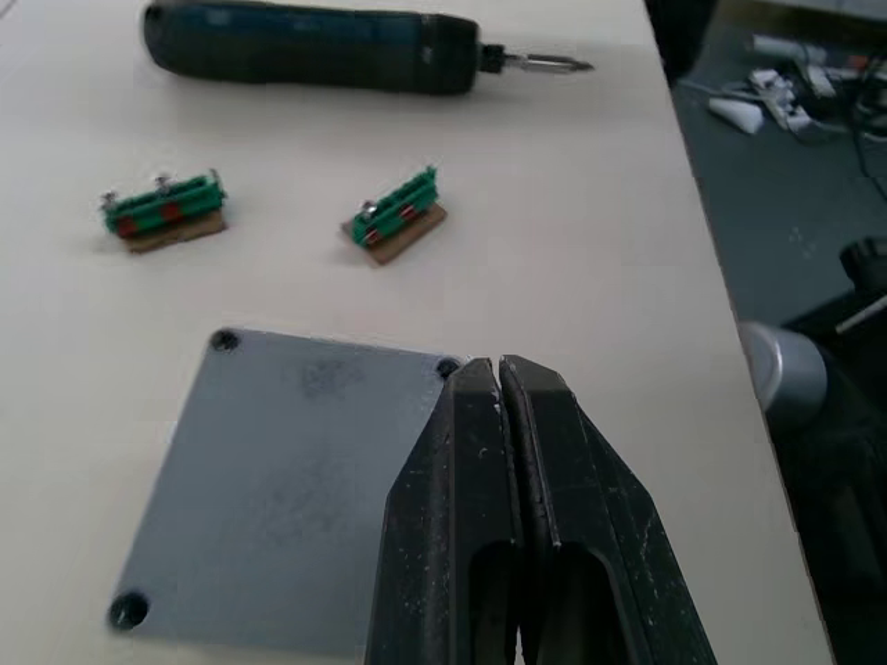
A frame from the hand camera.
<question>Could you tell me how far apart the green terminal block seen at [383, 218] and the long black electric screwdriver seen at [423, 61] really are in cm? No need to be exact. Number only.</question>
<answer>10</answer>
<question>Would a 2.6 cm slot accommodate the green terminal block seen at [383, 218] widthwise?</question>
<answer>yes</answer>
